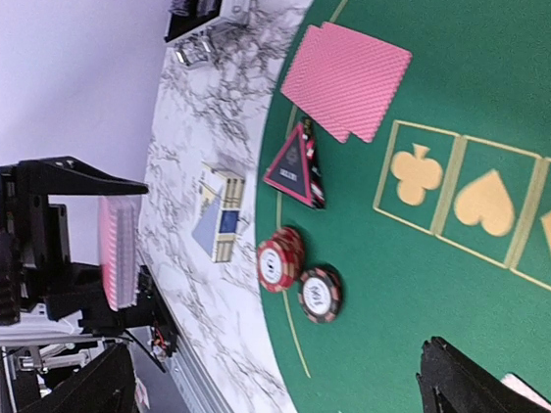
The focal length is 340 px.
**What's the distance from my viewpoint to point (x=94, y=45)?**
Looks like 0.513 metres.

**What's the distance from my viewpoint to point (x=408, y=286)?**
Looks like 0.180 metres.

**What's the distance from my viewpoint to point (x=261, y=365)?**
Looks like 0.303 metres.

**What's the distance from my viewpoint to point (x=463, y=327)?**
Looks like 0.150 metres.

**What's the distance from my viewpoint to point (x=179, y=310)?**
Looks like 0.476 metres.

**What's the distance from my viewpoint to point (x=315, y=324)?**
Looks like 0.242 metres.

